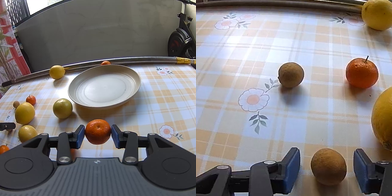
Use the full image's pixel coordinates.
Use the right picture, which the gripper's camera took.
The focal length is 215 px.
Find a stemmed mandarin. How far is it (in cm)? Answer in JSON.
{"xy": [361, 72], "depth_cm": 21.7}
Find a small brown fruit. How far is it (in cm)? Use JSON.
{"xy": [329, 167], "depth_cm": 14.7}
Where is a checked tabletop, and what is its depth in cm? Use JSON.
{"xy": [201, 94], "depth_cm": 20.0}
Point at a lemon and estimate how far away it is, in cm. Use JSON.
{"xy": [380, 13], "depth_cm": 30.1}
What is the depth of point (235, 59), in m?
0.243
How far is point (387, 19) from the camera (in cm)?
30.7
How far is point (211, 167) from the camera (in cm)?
15.3
